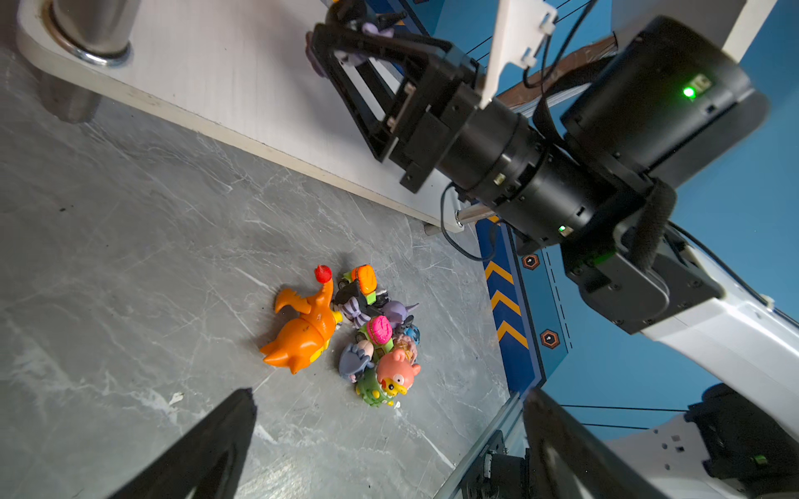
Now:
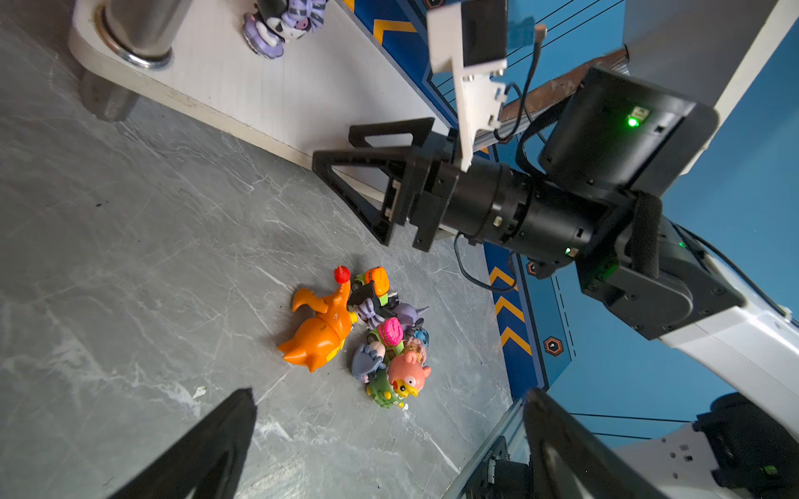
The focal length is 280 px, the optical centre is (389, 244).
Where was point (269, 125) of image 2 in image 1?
[241, 123]
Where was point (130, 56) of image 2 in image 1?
[84, 54]
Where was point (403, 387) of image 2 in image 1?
[392, 385]
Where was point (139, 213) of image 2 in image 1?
[107, 217]
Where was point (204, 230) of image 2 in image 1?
[179, 232]
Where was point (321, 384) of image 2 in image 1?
[307, 385]
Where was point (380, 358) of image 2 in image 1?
[367, 357]
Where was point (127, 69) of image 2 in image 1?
[81, 67]
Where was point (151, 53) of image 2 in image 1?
[106, 50]
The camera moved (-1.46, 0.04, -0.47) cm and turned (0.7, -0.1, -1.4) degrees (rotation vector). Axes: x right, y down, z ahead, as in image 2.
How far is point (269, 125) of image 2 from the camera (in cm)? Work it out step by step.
In image 1: (241, 123)
Lens distortion: small, but non-square pixels can throw off triangulation
Depth by eye ~ 20.0 cm
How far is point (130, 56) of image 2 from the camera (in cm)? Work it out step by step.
In image 1: (84, 54)
Lens distortion: small, but non-square pixels can throw off triangulation
Depth by eye ~ 13.9 cm
